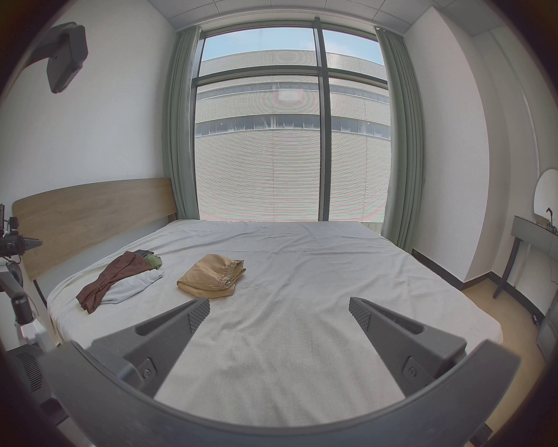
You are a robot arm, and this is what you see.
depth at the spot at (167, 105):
1.14 m
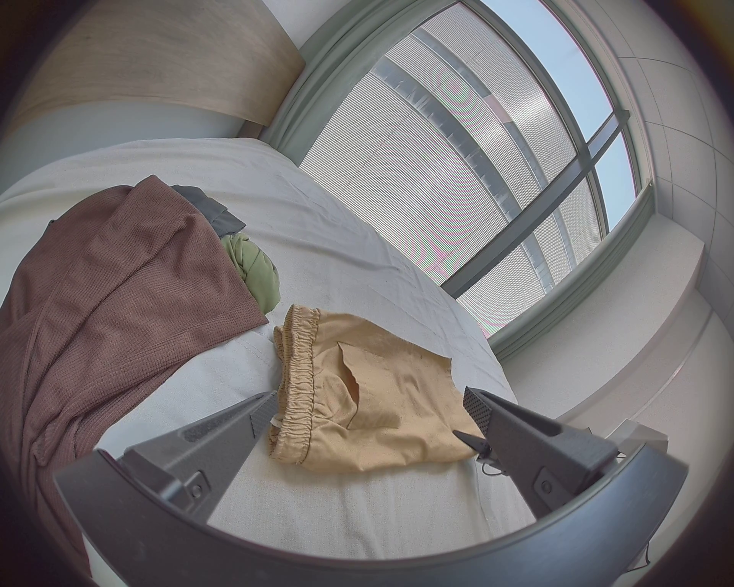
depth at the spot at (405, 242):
1.28 m
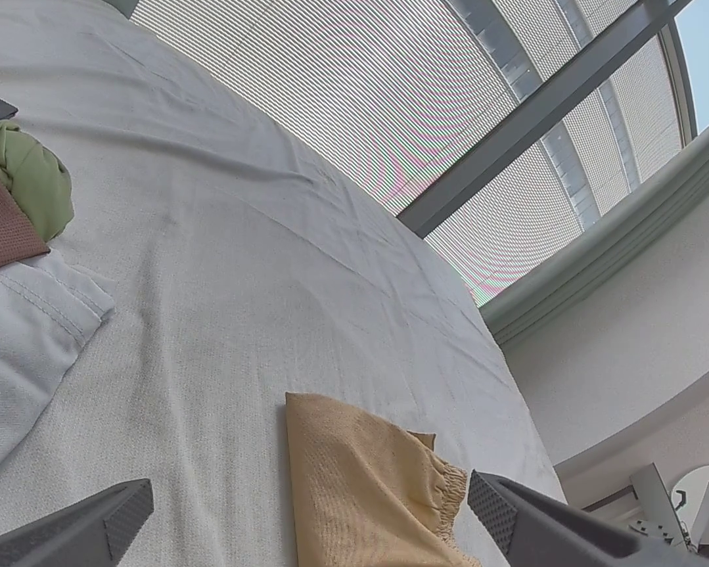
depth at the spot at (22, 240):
0.17 m
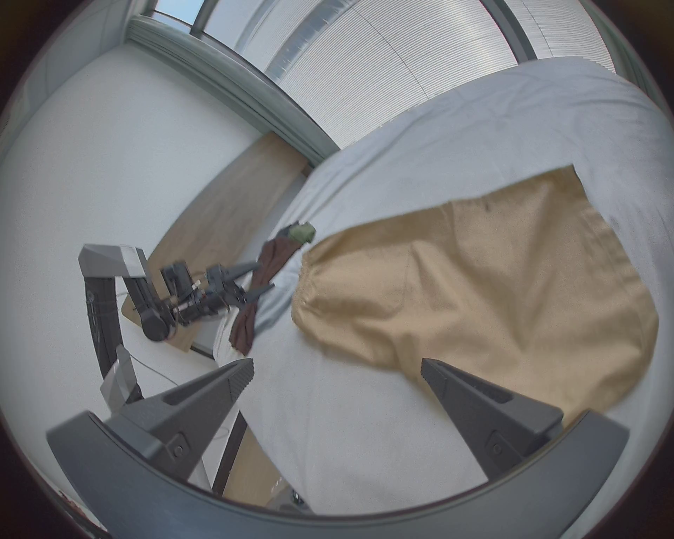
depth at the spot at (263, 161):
1.08 m
